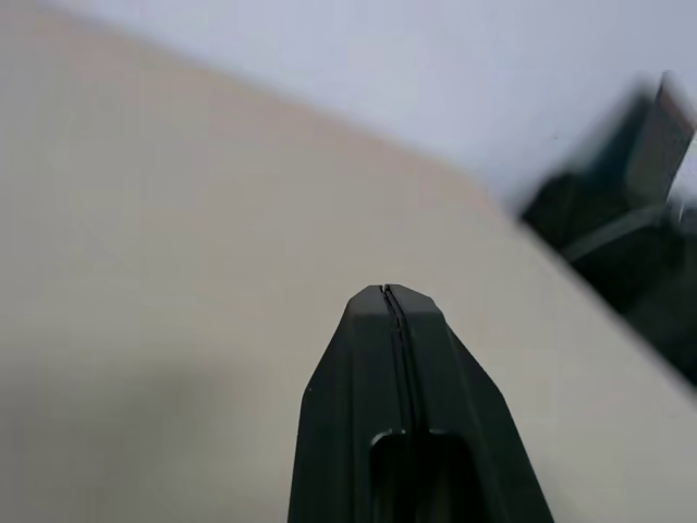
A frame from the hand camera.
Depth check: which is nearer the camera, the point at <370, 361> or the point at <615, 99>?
The point at <370, 361>.
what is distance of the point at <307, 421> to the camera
63 mm.
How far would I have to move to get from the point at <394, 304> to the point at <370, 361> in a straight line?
16 mm.
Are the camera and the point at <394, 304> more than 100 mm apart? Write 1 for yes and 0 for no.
0
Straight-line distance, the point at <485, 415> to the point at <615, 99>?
950 mm.
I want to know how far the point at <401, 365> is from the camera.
66 mm.
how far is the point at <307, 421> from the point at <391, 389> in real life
13 mm.
